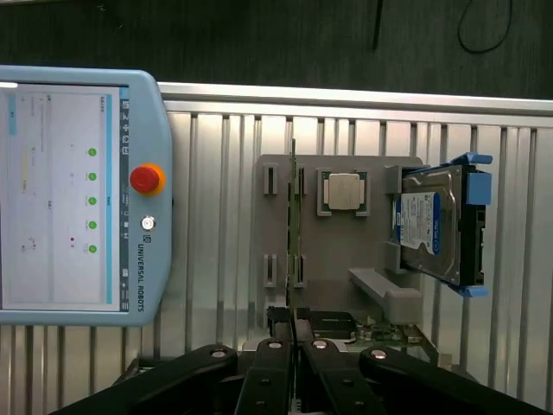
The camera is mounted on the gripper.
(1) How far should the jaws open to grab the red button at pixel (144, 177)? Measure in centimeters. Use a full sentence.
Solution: A grasp on the red button at pixel (144, 177) requires a jaw opening of about 2.9 centimetres.
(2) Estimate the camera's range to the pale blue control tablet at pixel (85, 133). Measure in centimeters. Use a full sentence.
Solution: The camera sees the pale blue control tablet at pixel (85, 133) at a depth of 38.5 centimetres.
